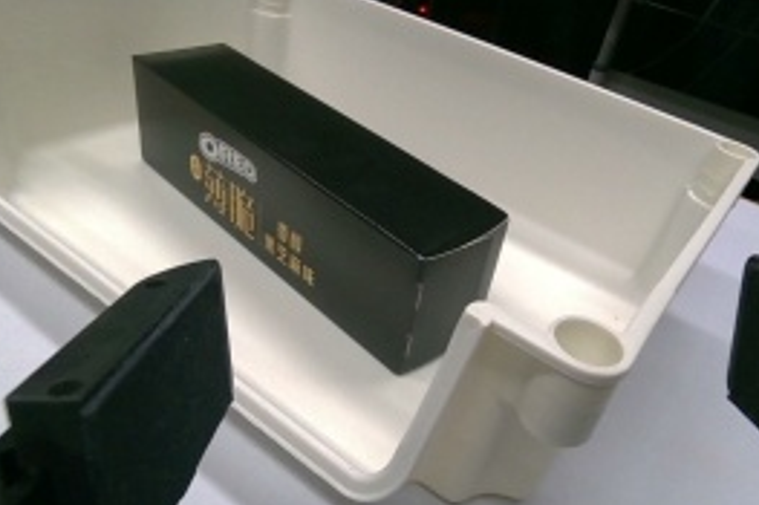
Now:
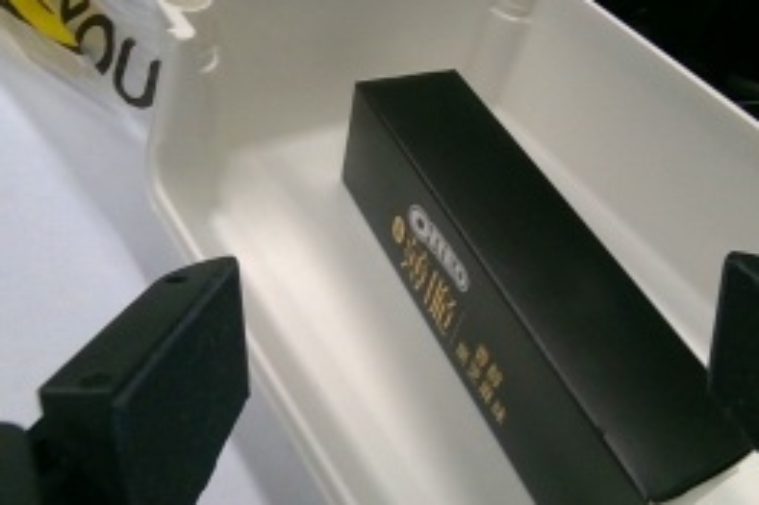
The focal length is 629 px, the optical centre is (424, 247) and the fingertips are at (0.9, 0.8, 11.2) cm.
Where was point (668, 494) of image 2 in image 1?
[436, 251]
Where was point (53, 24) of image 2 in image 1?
out of view
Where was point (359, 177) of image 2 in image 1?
[154, 142]
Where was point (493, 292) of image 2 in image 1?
[277, 165]
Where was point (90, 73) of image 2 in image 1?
out of view
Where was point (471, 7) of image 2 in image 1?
[234, 6]
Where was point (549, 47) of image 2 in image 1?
[314, 31]
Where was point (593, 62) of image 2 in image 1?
[348, 32]
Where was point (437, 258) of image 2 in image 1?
[229, 168]
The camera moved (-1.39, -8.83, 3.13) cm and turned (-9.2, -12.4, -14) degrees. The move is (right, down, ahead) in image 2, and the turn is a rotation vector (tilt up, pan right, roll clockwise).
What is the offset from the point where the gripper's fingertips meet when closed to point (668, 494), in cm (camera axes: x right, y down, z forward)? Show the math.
Match in image 1: (436, 251)
Lens distortion: small
With the camera's turn undone = (436, 251) rotated by (9.2, 12.4, 14) degrees = (586, 169)
Parallax in y = 169 - 494 = -325 px
Pixels from centre = 169 - 247 = -78 px
Depth = (focal length · move down - pixels from centre · move ahead) / parallax = (629 · (-8.83) - (-78) · 3.13) / (-325) = (-5554.07 - (-244.14)) / (-325) = -5309.93 / (-325) = 16.3 cm
Right of the camera = (x - centre x) · depth / focal length = (668 - 424) · 16.3 / 629 = 6.3 cm
Down from the camera = (y - centre y) · depth / focal length = (494 - 247) · 16.3 / 629 = 6.4 cm
From the fingertips = (right, down, depth) - fingertips = (6.3, 6.4, 16.3) - (0.9, 0.8, 11.2) = (5.4, 5.6, 5.1) cm
Between the fingers? no
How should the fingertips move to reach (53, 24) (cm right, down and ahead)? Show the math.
Match in image 1: out of view, so can't triangulate
Depth by eye ≈ 28.1 cm
Right of the camera ≈ -16.8 cm
Down from the camera ≈ -10.1 cm
From the fingertips = (right, down, depth) - fingertips = (-16.8, -10.1, 28.1) - (0.9, 0.8, 11.2) = (-17.7, -10.9, 16.9) cm
Between the fingers? no
